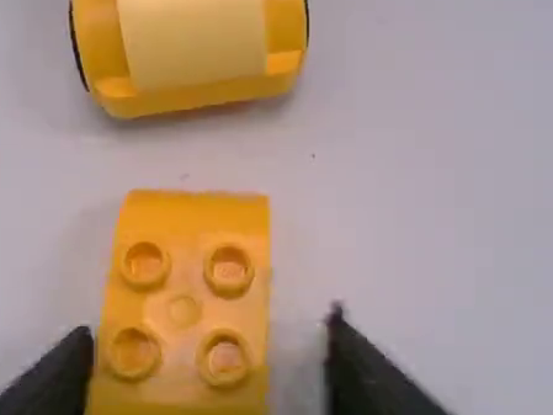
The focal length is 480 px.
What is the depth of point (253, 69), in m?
0.115
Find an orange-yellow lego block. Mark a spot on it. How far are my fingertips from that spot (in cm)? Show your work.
Where the fingertips would meet: pixel (211, 348), depth ≈ 9.5 cm
Orange-yellow lego block: pixel (177, 387), depth ≈ 8.1 cm
Forward = object depth − fingertip depth = 8.1 − 9.5 = -1.4 cm
Right of the fingertips ≈ -0.6 cm
Down from the fingertips ≈ 0.2 cm
Distance = √(forward² + right² + down²) = √((-1.4)² + (-0.6)² + 0.2²) = 1.5 cm
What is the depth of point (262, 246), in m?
0.091
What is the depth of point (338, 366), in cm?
8.3
